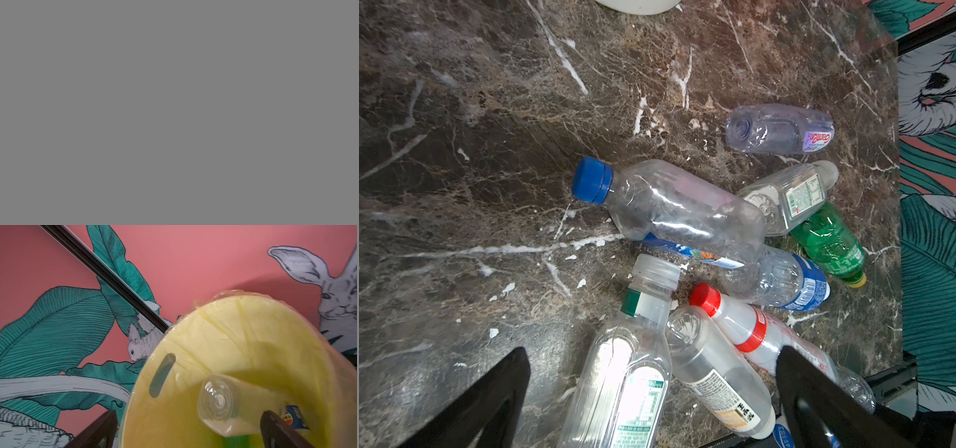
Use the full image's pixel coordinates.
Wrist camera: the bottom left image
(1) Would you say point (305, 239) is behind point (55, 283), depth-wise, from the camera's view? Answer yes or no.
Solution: No
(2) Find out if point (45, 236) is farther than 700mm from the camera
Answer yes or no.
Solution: No
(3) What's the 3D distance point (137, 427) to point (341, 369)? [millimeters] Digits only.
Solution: 246
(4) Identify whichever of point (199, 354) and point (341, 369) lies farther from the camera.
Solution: point (199, 354)
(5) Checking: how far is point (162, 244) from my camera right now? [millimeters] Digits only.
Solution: 338
